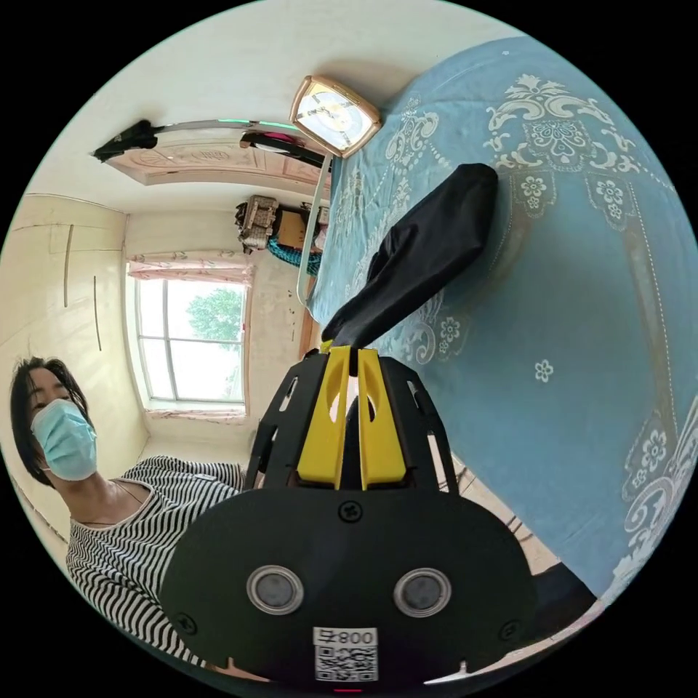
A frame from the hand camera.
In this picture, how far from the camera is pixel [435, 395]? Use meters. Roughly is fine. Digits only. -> 0.40
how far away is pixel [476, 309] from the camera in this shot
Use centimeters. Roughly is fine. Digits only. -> 32
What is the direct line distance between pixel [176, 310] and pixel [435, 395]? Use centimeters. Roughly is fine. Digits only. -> 464
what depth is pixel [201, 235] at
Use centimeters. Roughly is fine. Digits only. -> 257
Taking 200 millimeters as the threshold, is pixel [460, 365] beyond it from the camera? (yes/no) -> Yes.
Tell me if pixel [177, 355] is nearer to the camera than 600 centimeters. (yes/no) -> Yes.
